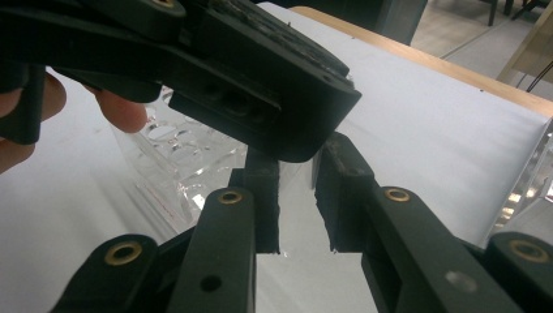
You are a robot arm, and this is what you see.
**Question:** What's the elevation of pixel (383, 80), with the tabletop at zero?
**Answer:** Around 0.0 cm.

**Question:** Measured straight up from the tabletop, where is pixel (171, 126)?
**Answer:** Around 6.8 cm.

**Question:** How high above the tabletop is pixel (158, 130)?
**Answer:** Around 6.8 cm.

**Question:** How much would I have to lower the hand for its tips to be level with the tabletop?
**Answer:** Around 9.5 cm.

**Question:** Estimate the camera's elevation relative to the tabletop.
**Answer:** Around 17.8 cm.

